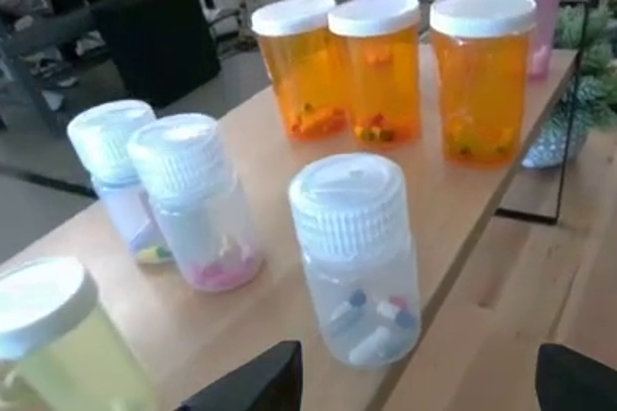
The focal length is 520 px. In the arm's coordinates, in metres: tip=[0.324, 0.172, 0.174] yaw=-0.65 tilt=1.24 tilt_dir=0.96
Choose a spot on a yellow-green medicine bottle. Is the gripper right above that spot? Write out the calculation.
Yellow-green medicine bottle: pixel (38, 327)
Spot straight below the gripper: below the picture
Gap right in the picture ≈ -0.083 m
Gap up in the picture ≈ 0.007 m
Picture right, in the arm's axes = (cos(yaw), sin(yaw)) = (cos(-0.65), sin(-0.65)) = (0.796, -0.605)
Picture up, in the arm's axes = (-sin(yaw), cos(yaw)) = (0.605, 0.796)
Move = gap right * picture right + gap up * picture up = -0.083 * (0.796, -0.605) + 0.007 * (0.605, 0.796) = (-0.062, 0.056) m
New position = tip + move = (0.324, 0.172) + (-0.062, 0.056) = (0.262, 0.228) m
Distance to move = sqrt((-0.062)^2 + 0.056^2) = 0.084 m
Lined up (within 0.02 m)? 0.084 >= 0.02, so no
